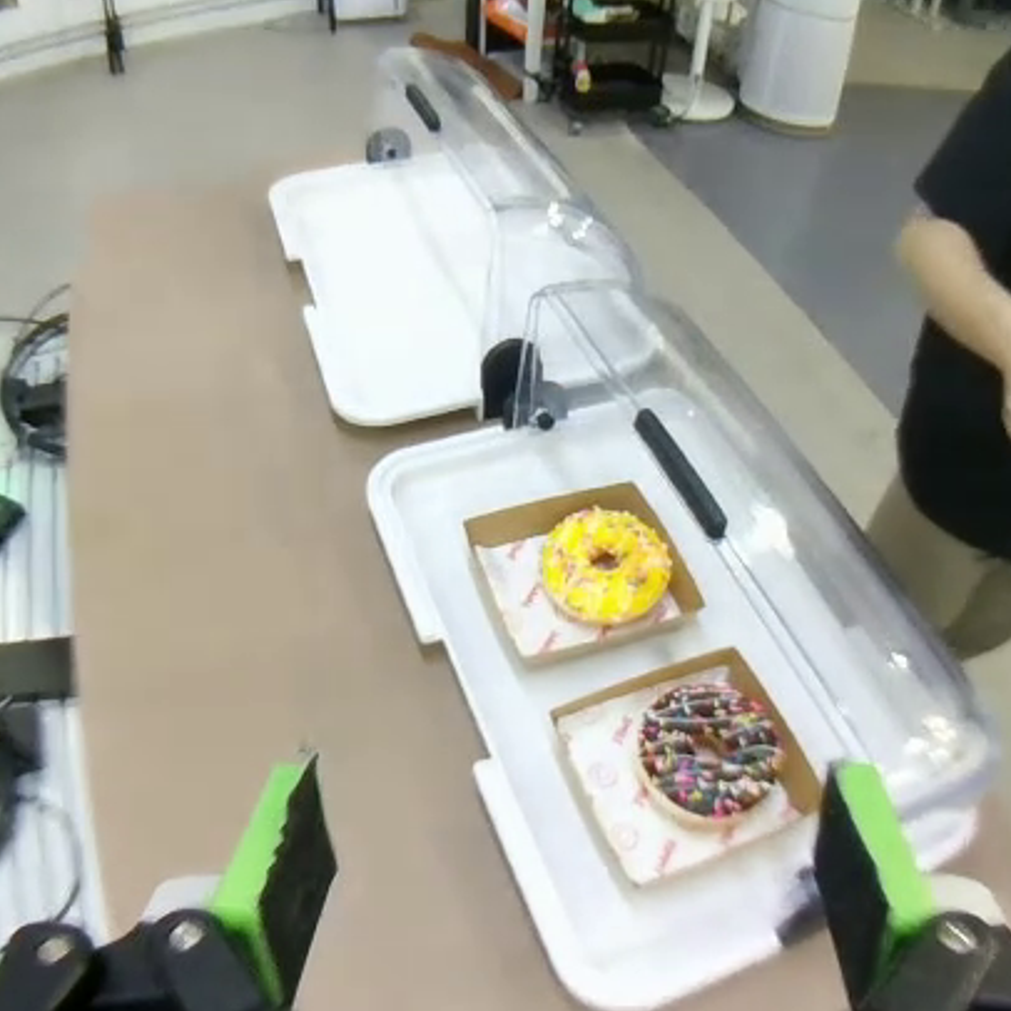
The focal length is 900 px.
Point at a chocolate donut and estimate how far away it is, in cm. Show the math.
Position in the image: (708, 743)
Opposite edges: (638, 755), (783, 755)
Apparent span = 783 - 638 = 145 px
True span ≈ 9.3 cm
Depth = focal length · true span / apparent span = 900 · 9.3 / 145 = 57.7 cm
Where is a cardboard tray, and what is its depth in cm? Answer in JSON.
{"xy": [524, 521], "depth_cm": 68.2}
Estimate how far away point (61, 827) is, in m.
0.663
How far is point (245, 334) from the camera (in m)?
0.851
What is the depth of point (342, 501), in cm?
71.6
